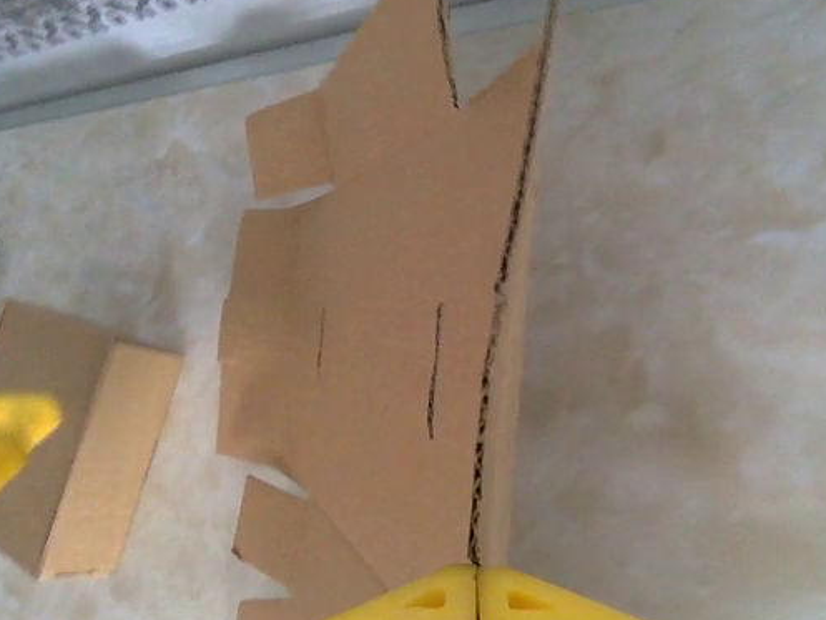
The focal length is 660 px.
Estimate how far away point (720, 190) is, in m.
0.295
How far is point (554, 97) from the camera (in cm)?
34.6
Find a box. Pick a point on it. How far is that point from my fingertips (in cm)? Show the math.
Where the fingertips would meet: at (475, 601), depth ~ 9.3 cm
Box: at (59, 521), depth ~ 39.9 cm
Ahead = object depth - fingertip depth = 39.9 - 9.3 = 30.6 cm
Right of the fingertips ~ -25.5 cm
Down from the fingertips ~ 6.7 cm
Total distance = sqrt(ahead**2 + right**2 + down**2) = sqrt(30.6**2 + (-25.5)**2 + 6.7**2) = 40.4 cm
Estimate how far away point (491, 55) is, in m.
0.372
